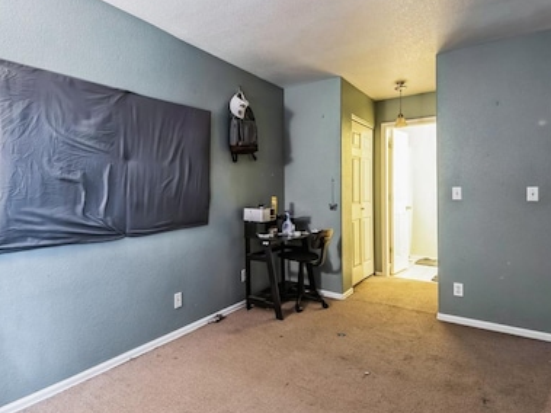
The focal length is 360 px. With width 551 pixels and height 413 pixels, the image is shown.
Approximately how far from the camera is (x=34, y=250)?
1969mm

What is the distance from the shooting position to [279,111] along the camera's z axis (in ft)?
13.8

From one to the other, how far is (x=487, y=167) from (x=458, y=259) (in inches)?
33.3

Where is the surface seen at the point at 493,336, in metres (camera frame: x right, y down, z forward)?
(1.77, 1.06, 3.07)

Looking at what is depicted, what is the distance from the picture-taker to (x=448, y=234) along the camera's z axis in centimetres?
338

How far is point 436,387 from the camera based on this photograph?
7.42 feet

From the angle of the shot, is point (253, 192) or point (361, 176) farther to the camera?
point (361, 176)

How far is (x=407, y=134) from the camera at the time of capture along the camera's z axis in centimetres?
618

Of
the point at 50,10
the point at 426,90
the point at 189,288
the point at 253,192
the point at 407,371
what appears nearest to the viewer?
the point at 50,10

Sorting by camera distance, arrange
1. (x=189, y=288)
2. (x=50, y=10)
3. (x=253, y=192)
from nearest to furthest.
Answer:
1. (x=50, y=10)
2. (x=189, y=288)
3. (x=253, y=192)

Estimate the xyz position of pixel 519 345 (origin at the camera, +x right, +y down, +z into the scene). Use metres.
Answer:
(1.87, 1.06, 2.91)

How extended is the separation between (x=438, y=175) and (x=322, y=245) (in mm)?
1270

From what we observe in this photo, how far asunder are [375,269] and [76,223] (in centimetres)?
404

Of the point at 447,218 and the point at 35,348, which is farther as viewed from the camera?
the point at 447,218

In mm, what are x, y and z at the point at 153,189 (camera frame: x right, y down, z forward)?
(-945, -131, 2652)

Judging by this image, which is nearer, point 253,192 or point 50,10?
point 50,10

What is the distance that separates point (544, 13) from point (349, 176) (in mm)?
2145

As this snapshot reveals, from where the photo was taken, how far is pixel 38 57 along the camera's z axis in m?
1.95

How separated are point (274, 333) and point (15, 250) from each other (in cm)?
200

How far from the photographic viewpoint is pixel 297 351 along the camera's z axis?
2.72 meters

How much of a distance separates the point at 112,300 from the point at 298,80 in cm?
296

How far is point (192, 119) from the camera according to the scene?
2.96m

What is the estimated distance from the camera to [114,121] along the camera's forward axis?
234 cm
